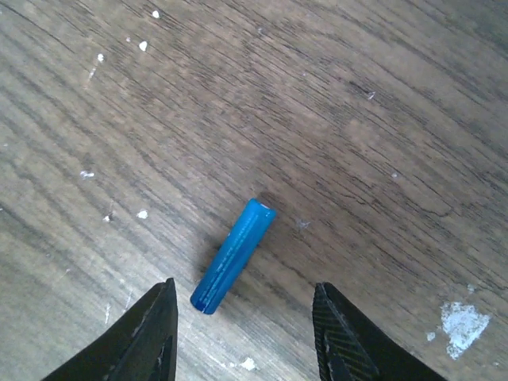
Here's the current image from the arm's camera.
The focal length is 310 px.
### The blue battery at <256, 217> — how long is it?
42 mm.

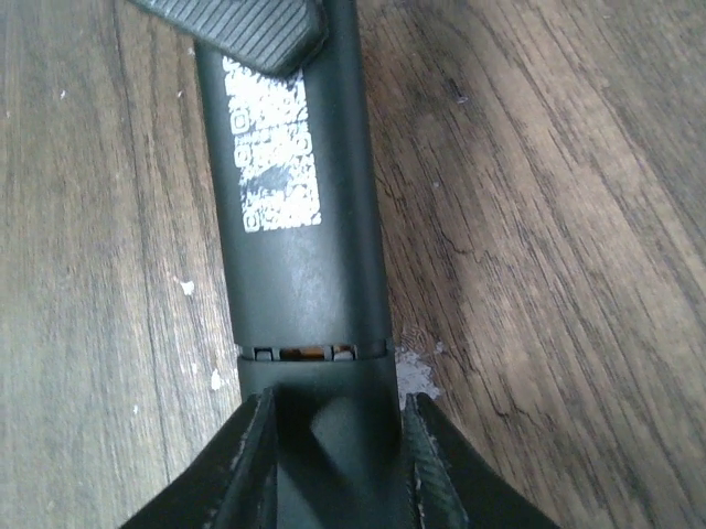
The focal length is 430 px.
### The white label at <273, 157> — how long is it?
33 mm.

